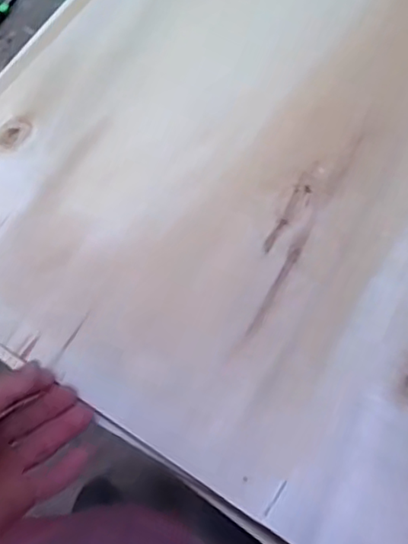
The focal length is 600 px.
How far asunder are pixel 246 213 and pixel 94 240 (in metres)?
0.14

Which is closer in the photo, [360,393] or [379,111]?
[360,393]

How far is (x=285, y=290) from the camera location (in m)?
0.51

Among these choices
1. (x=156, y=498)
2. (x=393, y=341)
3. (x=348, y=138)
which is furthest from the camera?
(x=156, y=498)

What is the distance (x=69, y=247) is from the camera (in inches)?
20.45

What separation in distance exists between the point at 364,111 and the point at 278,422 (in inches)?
11.97

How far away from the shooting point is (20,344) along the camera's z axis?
49.4cm

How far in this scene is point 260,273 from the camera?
0.51 meters

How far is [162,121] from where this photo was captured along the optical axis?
22.04 inches

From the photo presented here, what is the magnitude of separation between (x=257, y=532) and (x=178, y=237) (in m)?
0.23

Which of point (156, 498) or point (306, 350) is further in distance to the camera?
point (156, 498)

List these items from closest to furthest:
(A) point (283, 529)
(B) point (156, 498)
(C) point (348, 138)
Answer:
1. (A) point (283, 529)
2. (C) point (348, 138)
3. (B) point (156, 498)

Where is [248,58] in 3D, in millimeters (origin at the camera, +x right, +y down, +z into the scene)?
(45, -217, 583)

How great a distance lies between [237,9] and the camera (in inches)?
23.38

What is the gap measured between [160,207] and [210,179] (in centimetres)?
5.3

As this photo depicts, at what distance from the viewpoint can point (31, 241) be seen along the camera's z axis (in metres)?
0.52

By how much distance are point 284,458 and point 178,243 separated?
0.19 m

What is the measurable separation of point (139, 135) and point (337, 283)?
0.23 meters

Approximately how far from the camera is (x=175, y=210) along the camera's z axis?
536 millimetres

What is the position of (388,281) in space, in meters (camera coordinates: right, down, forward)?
(0.159, 0.006, 0.526)

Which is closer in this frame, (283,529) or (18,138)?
(283,529)

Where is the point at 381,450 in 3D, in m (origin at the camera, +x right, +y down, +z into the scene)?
(0.134, 0.131, 0.481)

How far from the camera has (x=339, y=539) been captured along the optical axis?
459 mm
